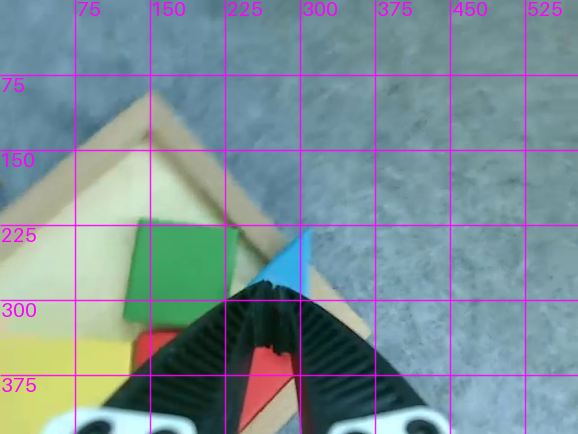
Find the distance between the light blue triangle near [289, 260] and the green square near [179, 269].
3.9 cm.
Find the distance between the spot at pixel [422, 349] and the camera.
16.3 cm.
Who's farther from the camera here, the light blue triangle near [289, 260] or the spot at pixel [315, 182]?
The spot at pixel [315, 182].
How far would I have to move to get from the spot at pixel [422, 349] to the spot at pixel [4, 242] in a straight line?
15.6 cm.
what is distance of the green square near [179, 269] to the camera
14.3 cm.
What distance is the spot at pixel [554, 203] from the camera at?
17.9 cm.
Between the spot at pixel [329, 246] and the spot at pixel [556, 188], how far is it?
10.6 cm.
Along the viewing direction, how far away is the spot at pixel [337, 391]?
8.5 cm.
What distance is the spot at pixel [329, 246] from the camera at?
16.3 cm.
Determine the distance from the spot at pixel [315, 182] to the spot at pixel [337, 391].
9.4 cm.
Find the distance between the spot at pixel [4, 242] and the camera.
13.7 cm.
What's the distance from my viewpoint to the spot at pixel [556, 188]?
18.0 cm.
